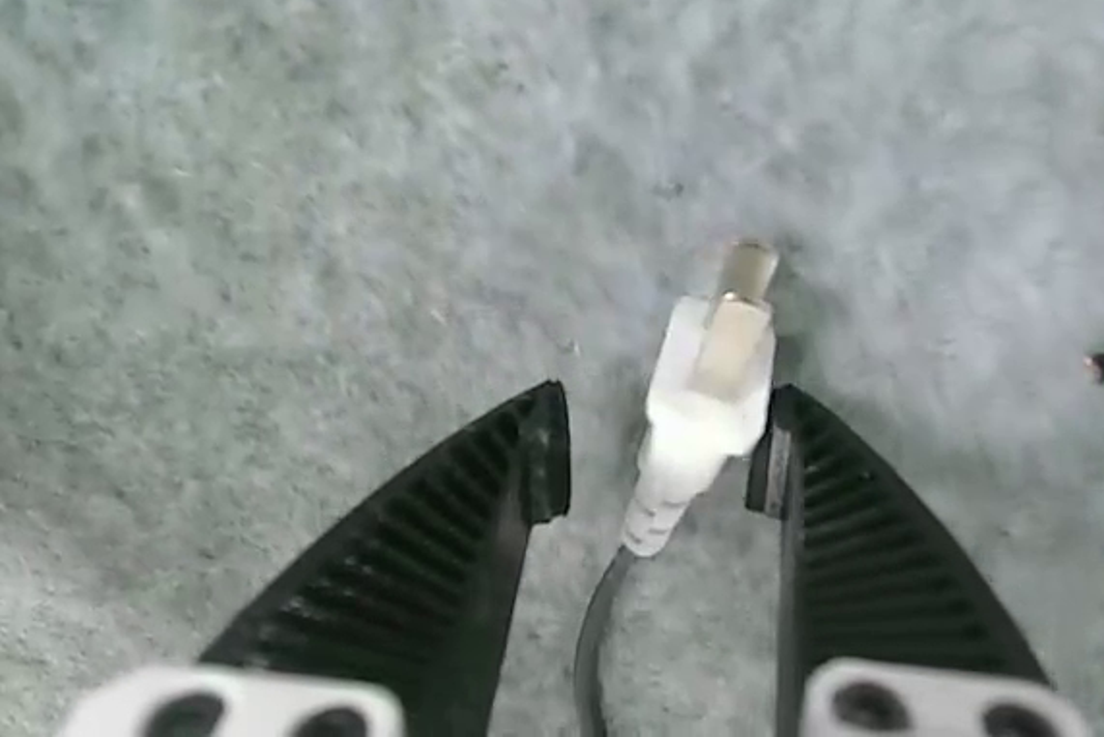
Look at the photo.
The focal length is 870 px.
If someone behind the camera can't find the grey felt, should I say check to the left or right of the plug?
Left

Drawing a vertical divider line midway between the plug and the grey felt, which side of it is the plug on, right or left?
Right

